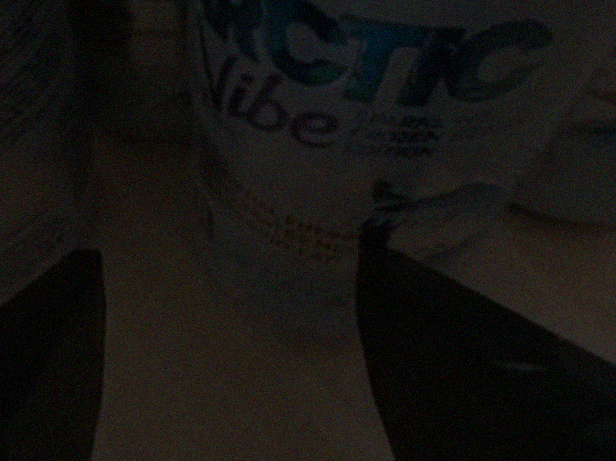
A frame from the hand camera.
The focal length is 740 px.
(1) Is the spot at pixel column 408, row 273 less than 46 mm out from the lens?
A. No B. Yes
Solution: A. No
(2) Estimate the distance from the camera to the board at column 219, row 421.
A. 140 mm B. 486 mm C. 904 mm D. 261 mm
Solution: A. 140 mm
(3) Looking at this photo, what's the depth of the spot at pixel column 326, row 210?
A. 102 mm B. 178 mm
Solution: A. 102 mm
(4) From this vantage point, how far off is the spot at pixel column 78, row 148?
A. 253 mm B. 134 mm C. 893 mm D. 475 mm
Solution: B. 134 mm
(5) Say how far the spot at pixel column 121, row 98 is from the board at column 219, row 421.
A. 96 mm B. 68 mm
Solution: B. 68 mm
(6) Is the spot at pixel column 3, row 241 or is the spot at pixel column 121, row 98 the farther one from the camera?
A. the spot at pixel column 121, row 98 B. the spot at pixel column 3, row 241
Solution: A. the spot at pixel column 121, row 98
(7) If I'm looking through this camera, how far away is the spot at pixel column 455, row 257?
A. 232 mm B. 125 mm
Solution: B. 125 mm
